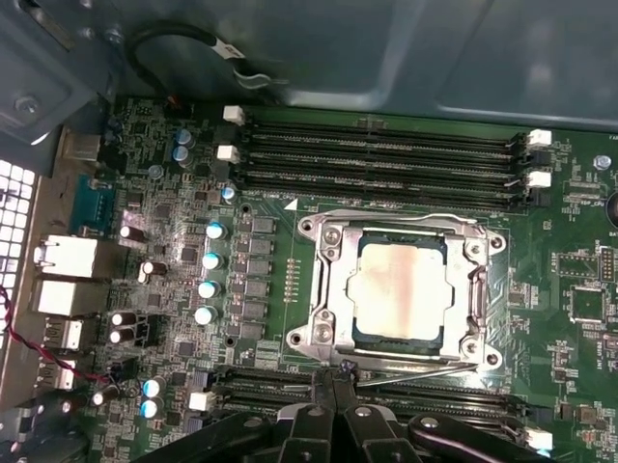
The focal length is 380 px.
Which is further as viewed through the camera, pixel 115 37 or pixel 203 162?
pixel 203 162

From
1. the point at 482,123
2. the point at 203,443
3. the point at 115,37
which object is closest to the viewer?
the point at 203,443

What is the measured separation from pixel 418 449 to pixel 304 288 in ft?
0.33

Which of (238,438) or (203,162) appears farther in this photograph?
(203,162)

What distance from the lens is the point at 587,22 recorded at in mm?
128

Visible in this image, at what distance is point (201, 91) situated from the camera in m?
0.20

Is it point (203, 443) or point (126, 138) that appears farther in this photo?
point (126, 138)

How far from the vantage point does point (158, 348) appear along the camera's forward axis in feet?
0.62

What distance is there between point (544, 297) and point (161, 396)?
7.59 inches

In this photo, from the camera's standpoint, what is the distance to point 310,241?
0.19 meters

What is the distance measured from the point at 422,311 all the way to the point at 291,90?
12.8cm

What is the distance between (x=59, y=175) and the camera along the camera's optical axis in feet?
0.58

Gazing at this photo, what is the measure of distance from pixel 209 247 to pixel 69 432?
0.361 ft

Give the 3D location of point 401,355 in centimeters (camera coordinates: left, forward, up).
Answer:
(-4.4, 17.8, -5.5)

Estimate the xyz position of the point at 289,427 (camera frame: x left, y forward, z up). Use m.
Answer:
(0.005, 0.103, -0.052)

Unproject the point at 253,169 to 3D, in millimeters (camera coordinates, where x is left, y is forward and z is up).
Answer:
(28, 195, 34)

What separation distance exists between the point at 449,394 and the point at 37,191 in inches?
8.18

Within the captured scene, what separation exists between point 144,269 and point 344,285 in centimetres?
9.6

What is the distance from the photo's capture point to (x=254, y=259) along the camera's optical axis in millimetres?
189

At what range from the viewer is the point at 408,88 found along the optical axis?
0.587 feet

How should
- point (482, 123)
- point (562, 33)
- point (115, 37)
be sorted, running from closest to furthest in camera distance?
point (562, 33), point (115, 37), point (482, 123)

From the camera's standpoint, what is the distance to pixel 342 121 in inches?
7.93

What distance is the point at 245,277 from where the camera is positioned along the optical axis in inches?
7.53
